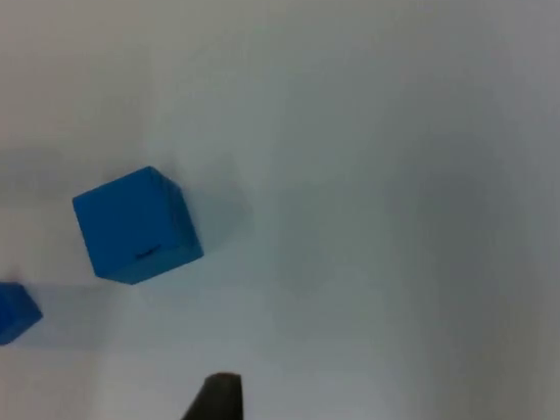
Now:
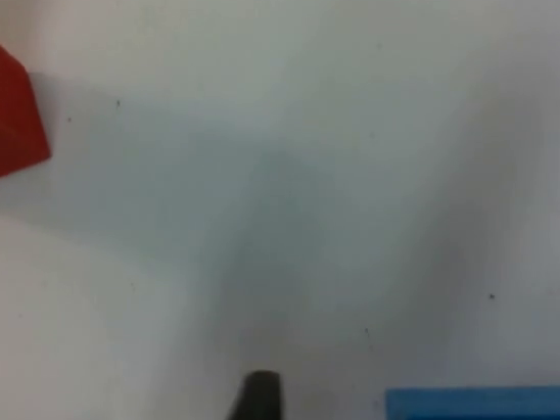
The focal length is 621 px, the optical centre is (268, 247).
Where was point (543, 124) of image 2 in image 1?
[146, 99]
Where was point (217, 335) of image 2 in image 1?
[54, 214]
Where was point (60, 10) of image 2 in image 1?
out of view
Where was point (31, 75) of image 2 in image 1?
out of view
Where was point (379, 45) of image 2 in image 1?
[84, 90]
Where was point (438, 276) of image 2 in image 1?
[125, 165]
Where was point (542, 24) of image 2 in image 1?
[138, 63]
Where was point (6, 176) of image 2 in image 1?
out of view
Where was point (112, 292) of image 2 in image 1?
[13, 213]
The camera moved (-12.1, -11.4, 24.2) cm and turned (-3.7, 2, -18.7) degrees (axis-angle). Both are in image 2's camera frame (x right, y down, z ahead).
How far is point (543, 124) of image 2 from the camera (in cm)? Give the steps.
Match in image 1: (146, 99)
Lens distortion: small
Without the rotation = (146, 99) rotated by (3.7, -2, 18.7) degrees = (183, 20)
Shift in x = 183 − 543 = -360 px
Pixels from centre = 183 − 268 = -85 px
Depth = (focal length × move right − pixels from centre × move ahead) / shift = (621 × (-12.1) − (-85) × 24.2) / (-360) = (-7514.1 − (-2057)) / (-360) = -5457.1 / (-360) = 15.2 cm
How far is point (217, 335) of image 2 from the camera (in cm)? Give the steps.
Match in image 1: (54, 214)
Lens distortion: small
Without the rotation = (54, 214) rotated by (3.7, -2, 18.7) degrees = (57, 102)
Shift in y = 102 − 335 = -233 px
Pixels from centre = 102 − 247 = -145 px
Depth = (focal length × move down − pixels from centre × move ahead) / shift = (621 × (-11.4) − (-145) × 24.2) / (-233) = (-7079.4 − (-3509)) / (-233) = -3570.4 / (-233) = 15.3 cm
